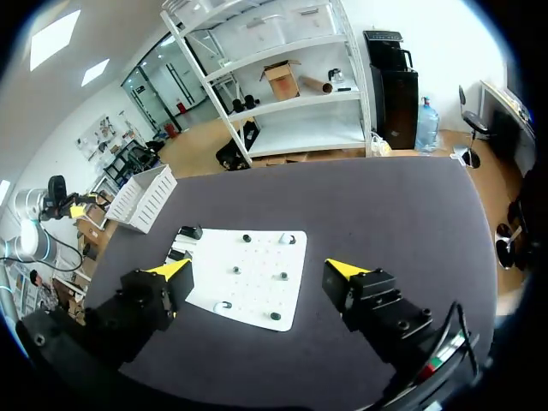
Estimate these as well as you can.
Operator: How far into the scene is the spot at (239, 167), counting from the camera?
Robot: 1.82 metres
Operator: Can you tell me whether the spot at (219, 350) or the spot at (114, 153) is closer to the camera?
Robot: the spot at (219, 350)
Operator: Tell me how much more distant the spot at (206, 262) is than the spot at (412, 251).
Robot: 0.12 metres
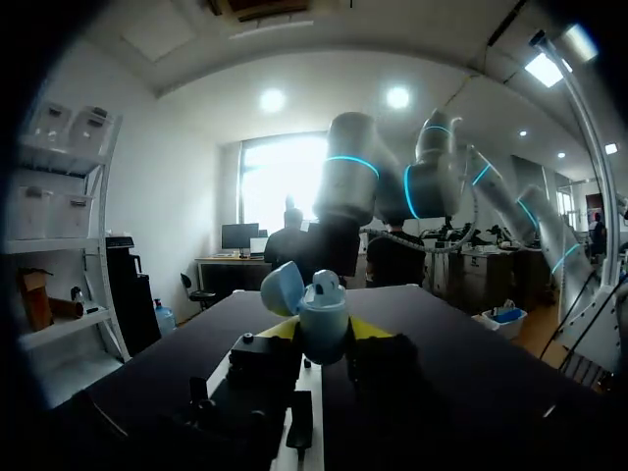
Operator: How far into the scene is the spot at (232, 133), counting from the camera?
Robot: 2.49 metres
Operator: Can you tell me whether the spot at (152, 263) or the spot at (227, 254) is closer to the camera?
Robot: the spot at (152, 263)
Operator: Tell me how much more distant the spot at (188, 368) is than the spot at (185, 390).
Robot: 0.05 metres
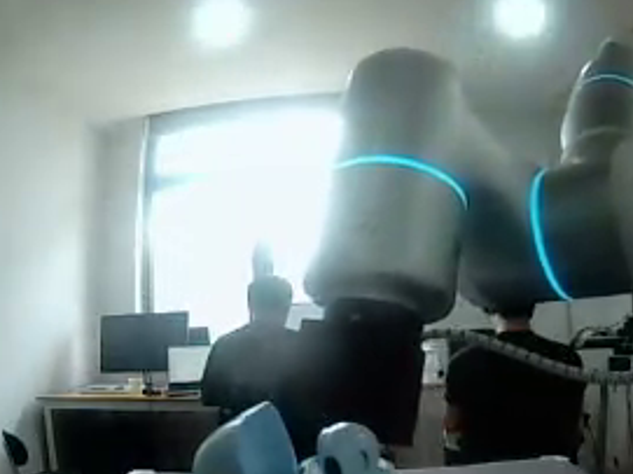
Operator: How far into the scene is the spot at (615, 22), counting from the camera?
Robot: 2.13 metres
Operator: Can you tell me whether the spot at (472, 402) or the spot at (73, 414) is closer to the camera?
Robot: the spot at (472, 402)
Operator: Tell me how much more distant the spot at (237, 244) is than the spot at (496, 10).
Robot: 0.75 metres
